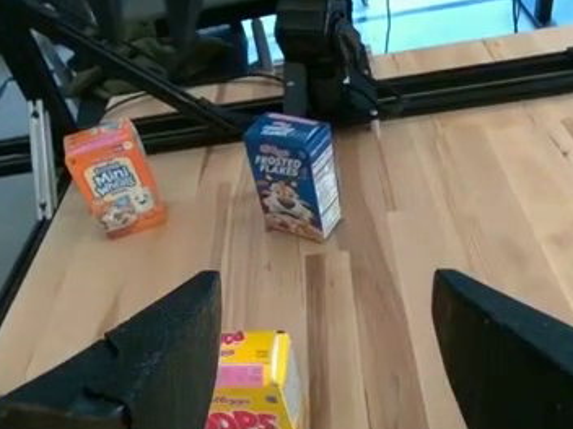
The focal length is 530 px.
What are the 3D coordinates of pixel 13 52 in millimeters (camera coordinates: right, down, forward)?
(-326, -194, 621)

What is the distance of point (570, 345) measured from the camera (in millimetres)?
71

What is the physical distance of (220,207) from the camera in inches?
24.52

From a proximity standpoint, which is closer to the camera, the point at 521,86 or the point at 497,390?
the point at 497,390

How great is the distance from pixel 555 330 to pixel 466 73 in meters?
0.700

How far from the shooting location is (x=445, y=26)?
268.0 centimetres

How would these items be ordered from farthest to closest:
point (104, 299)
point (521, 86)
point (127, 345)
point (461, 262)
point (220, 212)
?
point (521, 86)
point (220, 212)
point (104, 299)
point (461, 262)
point (127, 345)

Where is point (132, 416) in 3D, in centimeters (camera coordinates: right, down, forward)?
(-1.8, 2.4, 6.2)

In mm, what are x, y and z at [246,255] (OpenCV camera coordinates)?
(-42, 43, 556)

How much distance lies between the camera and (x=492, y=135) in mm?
630

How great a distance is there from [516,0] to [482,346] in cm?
311.0

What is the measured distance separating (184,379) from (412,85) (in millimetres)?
694

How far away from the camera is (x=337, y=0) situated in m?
0.620

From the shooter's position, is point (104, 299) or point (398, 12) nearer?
point (104, 299)

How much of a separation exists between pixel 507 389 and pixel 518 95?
67.5 cm

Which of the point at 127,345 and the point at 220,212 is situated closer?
the point at 127,345

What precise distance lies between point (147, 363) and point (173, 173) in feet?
2.102

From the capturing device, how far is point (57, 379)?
63 mm

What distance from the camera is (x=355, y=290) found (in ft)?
1.633

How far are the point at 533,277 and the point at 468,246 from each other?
6.5 centimetres

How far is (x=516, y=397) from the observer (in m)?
0.075

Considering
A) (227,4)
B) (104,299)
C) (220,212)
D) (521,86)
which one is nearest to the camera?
(104,299)

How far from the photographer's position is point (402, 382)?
0.421 m
